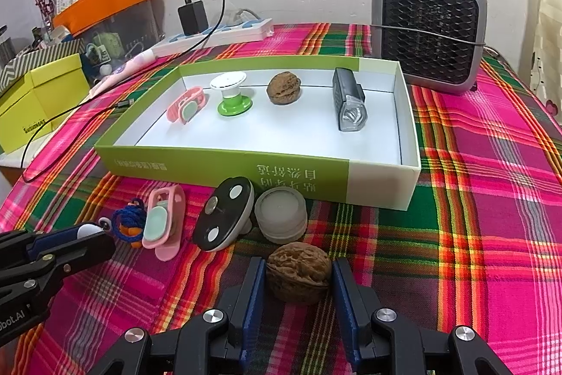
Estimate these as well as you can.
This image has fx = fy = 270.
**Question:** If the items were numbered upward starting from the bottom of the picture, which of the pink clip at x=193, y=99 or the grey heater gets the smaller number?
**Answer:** the pink clip

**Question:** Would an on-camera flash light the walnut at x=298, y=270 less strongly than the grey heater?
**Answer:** no

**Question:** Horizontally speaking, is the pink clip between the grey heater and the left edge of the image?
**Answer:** yes

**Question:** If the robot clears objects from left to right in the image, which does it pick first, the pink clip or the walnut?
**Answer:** the pink clip

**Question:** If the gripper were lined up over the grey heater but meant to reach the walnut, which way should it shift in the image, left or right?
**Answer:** left

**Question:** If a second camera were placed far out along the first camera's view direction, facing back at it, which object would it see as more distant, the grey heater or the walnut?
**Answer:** the walnut

